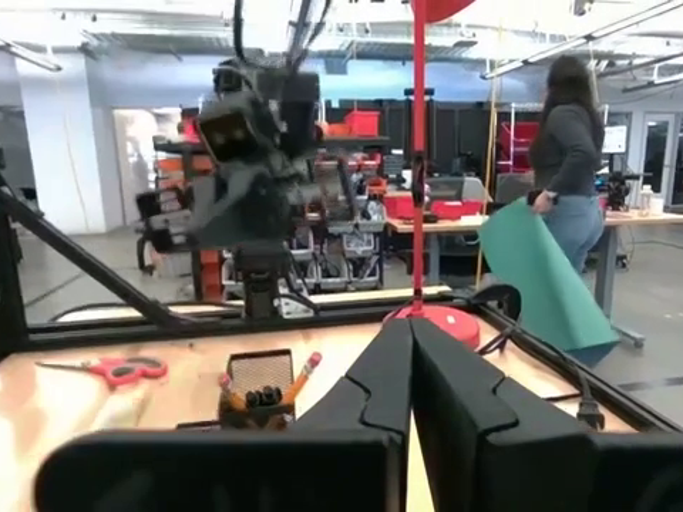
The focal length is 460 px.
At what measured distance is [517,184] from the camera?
3084 millimetres

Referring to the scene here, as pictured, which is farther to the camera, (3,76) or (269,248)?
(3,76)

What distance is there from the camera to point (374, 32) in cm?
479.6

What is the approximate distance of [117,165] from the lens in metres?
5.148

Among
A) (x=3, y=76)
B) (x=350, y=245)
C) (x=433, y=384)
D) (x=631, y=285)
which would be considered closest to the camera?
(x=433, y=384)

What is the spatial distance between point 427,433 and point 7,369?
2.343 feet

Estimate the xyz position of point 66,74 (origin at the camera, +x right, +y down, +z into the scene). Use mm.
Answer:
(-2883, -1903, 4910)

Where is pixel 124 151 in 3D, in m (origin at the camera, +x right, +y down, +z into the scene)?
(-2.377, -1.148, 5.131)

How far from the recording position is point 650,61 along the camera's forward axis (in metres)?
4.926

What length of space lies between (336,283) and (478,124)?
2926mm

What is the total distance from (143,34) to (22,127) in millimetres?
1594

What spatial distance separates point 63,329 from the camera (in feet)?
2.346

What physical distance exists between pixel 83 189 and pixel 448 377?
19.037ft

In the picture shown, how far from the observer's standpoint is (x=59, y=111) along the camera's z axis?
4.931 m

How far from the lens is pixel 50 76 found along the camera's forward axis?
4.879 m

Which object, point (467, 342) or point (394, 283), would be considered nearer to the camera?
point (467, 342)

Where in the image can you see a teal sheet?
(547, 278)

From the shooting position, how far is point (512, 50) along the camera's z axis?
15.943 ft
